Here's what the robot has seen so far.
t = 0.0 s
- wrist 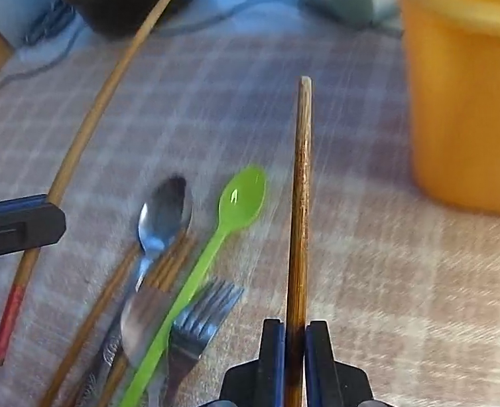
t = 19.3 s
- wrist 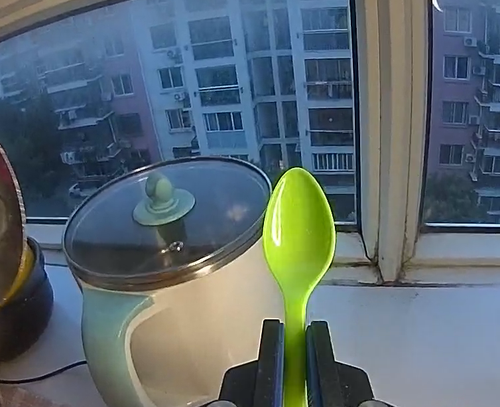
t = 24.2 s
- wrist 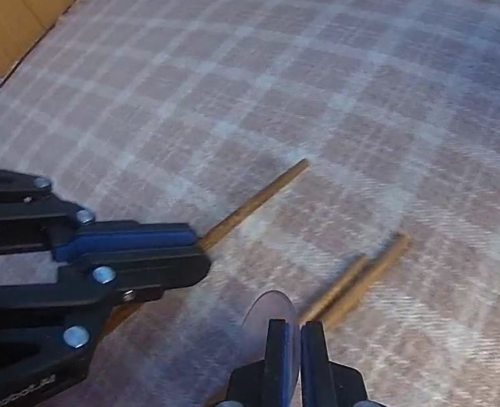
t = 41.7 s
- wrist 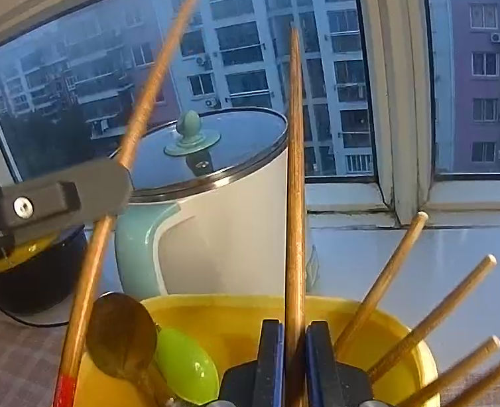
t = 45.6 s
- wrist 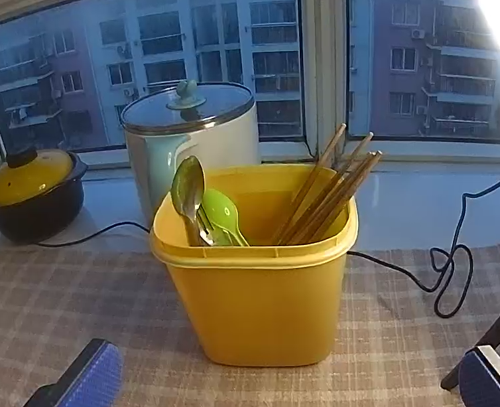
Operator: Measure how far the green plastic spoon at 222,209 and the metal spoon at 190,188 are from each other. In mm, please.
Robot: Looks like 33 mm.
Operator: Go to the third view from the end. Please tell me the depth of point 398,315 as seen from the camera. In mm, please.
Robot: Close to 137 mm.
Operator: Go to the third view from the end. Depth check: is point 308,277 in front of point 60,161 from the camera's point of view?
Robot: Yes.
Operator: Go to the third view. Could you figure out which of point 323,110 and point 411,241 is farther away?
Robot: point 323,110
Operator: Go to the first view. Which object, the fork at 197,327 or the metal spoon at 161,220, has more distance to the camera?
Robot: The metal spoon, by depth.
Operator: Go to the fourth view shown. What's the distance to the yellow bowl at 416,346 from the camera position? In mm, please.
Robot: 132 mm, roughly.
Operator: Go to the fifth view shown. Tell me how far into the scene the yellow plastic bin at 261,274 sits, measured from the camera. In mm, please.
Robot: Roughly 257 mm from the viewpoint.
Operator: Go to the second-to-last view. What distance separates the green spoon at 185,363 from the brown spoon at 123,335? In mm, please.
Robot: Just about 35 mm.
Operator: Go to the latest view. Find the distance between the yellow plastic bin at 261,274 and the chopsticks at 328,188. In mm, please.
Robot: Best guess: 98 mm.
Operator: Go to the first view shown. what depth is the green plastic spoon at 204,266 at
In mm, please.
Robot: Depth: 226 mm.
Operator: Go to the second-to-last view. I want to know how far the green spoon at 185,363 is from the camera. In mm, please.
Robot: It's 172 mm away.
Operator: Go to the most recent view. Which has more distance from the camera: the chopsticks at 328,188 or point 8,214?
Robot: Point 8,214 lies farther out.
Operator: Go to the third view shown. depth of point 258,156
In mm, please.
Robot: 197 mm or so.
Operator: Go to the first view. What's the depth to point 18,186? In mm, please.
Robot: Depth: 332 mm.
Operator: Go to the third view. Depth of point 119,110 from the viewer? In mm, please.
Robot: Roughly 260 mm from the viewpoint.
